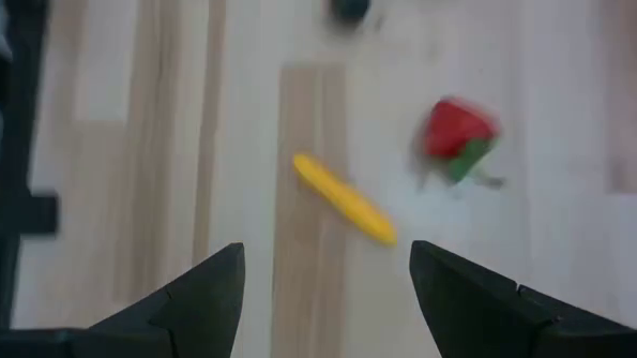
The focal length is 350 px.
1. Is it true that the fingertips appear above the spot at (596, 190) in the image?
No.
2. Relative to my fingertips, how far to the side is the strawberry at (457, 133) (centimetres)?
The horizontal offset in the image from the tool tip to the strawberry at (457, 133) is 7 centimetres right.
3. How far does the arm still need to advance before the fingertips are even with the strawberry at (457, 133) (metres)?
Along the tool axis, the strawberry at (457, 133) sits beyond the tool tip by 0.07 metres.
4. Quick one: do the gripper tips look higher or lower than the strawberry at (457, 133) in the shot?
In the shot, the gripper tips appear lower than the strawberry at (457, 133).
